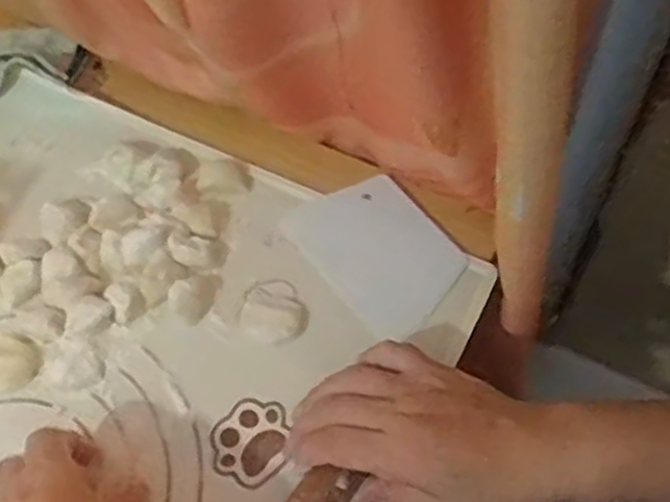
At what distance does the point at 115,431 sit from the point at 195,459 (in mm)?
52

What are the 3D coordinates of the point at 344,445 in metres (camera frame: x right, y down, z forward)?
(0.005, 0.100, 0.400)

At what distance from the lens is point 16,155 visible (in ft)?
1.909

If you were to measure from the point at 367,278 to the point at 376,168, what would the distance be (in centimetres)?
8.9

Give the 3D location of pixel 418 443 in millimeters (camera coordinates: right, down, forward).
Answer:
(42, 97, 389)

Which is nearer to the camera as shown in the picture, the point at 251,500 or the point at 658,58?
the point at 251,500

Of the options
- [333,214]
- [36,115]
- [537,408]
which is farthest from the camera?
[36,115]

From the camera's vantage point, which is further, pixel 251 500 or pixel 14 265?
pixel 14 265

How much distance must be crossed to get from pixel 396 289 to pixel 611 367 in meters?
0.623

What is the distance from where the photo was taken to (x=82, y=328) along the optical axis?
1.608 ft

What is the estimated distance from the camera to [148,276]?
1.621 feet

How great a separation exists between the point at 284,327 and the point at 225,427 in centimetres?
6.9

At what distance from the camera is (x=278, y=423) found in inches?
18.20

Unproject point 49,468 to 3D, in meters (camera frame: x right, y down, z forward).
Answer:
(-0.142, 0.108, 0.394)

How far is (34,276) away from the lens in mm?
509

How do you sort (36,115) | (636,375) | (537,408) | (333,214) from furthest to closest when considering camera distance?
(636,375)
(36,115)
(333,214)
(537,408)

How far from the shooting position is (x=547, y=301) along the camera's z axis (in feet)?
3.067

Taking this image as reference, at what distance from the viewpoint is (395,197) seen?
533 mm

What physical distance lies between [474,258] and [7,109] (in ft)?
1.185

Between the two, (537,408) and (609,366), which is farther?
(609,366)

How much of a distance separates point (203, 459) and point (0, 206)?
0.234 meters

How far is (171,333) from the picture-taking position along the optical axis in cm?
49.6

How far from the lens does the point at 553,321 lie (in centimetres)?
97.4
